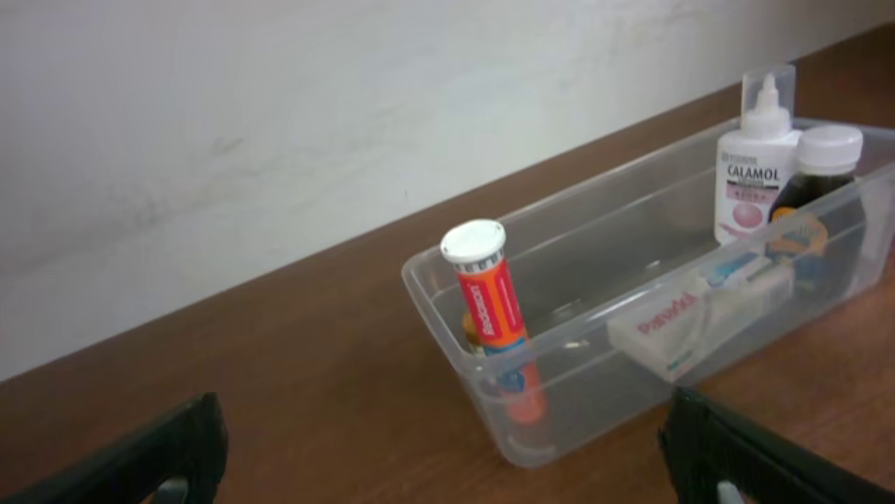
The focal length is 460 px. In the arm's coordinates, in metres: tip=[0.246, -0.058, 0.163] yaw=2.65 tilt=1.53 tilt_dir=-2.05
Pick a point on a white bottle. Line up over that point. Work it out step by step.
White bottle: at (757, 149)
Spot straight below the gripper: below the picture
Offset right in the picture ≈ 0.212 m
Offset up in the picture ≈ 0.253 m
Picture right, in the arm's axes = (cos(yaw), sin(yaw)) = (cos(2.65), sin(2.65)) = (-0.882, 0.472)
Picture up, in the arm's axes = (-sin(yaw), cos(yaw)) = (-0.472, -0.882)
Move = offset right * picture right + offset up * picture up = 0.212 * (-0.882, 0.472) + 0.253 * (-0.472, -0.882) = (-0.306, -0.123) m
Target = tip + move = (0.246, -0.058) + (-0.306, -0.123) = (-0.060, -0.181) m
Distance to move = sqrt((-0.306)^2 + (-0.123)^2) = 0.330 m
Lined up before moving (within 0.02 m)? 0.330 >= 0.02, so no
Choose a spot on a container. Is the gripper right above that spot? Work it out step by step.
Container: at (613, 240)
Spot straight below the gripper: below the picture
Offset right in the picture ≈ 0.104 m
Offset up in the picture ≈ 0.255 m
Picture right, in the arm's axes = (cos(yaw), sin(yaw)) = (cos(2.65), sin(2.65)) = (-0.882, 0.472)
Picture up, in the arm's axes = (-sin(yaw), cos(yaw)) = (-0.472, -0.882)
Move = offset right * picture right + offset up * picture up = 0.104 * (-0.882, 0.472) + 0.255 * (-0.472, -0.882) = (-0.212, -0.176) m
Target = tip + move = (0.246, -0.058) + (-0.212, -0.176) = (0.034, -0.234) m
Distance to move = sqrt((-0.212)^2 + (-0.176)^2) = 0.276 m
Lined up (within 0.02 m)? 0.276 >= 0.02, so no
